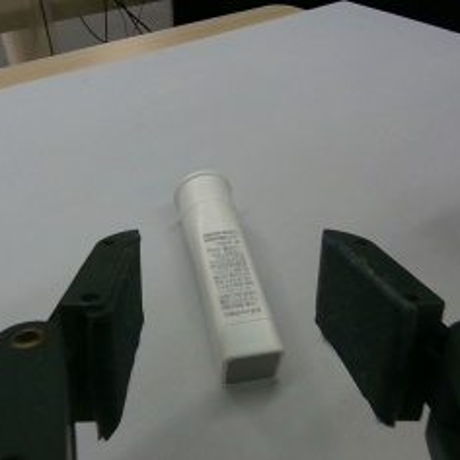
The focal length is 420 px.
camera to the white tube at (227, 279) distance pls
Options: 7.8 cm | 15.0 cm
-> 15.0 cm
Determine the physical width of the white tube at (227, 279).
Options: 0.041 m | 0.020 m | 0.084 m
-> 0.020 m
